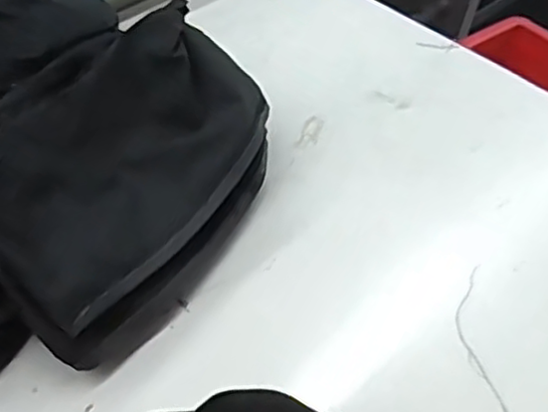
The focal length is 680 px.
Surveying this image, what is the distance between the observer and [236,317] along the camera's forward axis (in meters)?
0.414

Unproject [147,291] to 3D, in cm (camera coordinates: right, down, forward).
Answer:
(-7.4, 5.0, 39.8)

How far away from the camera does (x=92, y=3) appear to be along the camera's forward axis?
21.56 inches

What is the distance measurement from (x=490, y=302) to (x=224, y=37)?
0.315m

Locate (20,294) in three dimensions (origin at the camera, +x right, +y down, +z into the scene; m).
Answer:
(-0.136, 0.047, 0.357)

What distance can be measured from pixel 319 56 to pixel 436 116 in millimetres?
117

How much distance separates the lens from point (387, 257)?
1.515 ft

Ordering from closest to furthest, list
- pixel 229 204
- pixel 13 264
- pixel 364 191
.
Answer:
1. pixel 13 264
2. pixel 229 204
3. pixel 364 191

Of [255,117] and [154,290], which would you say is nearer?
[154,290]

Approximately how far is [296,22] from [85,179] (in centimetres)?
30.7

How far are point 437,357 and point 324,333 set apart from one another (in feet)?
0.212

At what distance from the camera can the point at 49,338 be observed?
14.24 inches

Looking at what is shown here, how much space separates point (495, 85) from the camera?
59.1 cm

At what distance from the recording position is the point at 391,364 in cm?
40.7

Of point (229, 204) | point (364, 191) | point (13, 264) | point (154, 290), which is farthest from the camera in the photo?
point (364, 191)

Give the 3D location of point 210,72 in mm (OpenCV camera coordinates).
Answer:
(-44, -92, 464)

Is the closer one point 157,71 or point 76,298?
point 76,298

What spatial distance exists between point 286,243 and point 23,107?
0.197m

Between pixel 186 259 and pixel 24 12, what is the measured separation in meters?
0.233

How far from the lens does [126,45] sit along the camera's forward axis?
0.459 m

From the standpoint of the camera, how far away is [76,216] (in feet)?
1.290

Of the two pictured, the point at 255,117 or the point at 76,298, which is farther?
the point at 255,117

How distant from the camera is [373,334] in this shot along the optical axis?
1.376ft
